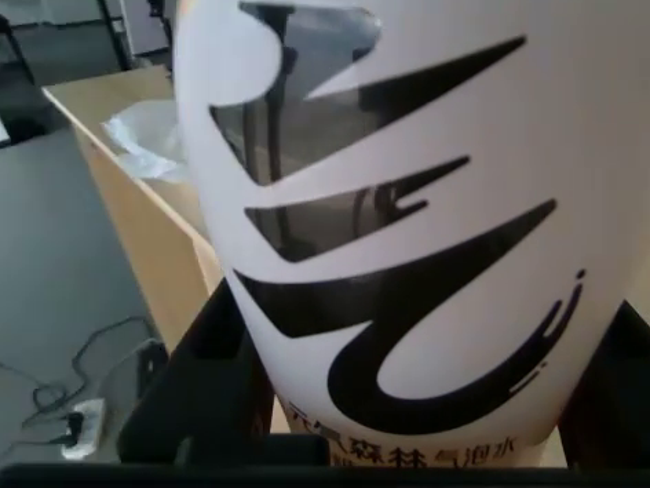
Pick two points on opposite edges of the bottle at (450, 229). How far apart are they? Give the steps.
Real span ≈ 6.1 cm
Opposite edges: (210, 229), (645, 229)
Span in the image = 645 − 210 = 435 px
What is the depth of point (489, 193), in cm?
5.2
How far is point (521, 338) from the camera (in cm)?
6.3
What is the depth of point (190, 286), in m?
1.402
